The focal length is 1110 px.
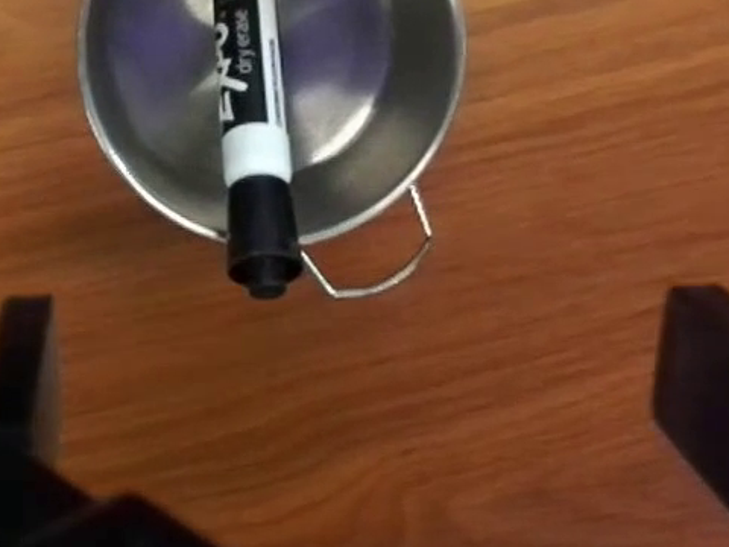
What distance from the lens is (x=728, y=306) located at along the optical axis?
0.160 meters

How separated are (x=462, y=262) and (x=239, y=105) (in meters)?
0.101

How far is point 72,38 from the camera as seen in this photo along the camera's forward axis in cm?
32.3

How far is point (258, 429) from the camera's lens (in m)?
0.359

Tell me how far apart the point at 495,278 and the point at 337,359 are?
55 mm

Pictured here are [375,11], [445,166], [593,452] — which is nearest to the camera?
[375,11]

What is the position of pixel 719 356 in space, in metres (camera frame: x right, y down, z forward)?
(0.046, 0.011, 0.158)

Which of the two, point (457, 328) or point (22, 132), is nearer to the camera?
point (22, 132)

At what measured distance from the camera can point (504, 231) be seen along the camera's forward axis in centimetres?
35.8

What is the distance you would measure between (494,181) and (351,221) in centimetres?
7.1

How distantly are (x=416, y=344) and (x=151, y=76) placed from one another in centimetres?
11.9

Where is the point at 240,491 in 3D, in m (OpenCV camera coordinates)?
(-0.040, 0.070, 0.362)

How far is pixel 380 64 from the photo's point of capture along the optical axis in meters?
0.329

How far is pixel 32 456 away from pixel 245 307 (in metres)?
0.237

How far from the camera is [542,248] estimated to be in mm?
361

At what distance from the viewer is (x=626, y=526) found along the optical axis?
38.6cm

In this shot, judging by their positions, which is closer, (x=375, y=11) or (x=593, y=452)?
(x=375, y=11)

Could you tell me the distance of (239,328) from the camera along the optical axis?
1.150ft

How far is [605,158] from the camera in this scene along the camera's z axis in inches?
14.10

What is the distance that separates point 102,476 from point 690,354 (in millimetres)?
233

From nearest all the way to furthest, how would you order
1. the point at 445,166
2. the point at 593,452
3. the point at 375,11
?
the point at 375,11, the point at 445,166, the point at 593,452

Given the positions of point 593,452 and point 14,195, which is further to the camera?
point 593,452

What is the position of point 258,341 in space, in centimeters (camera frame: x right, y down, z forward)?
(-3.4, 2.1, 35.2)
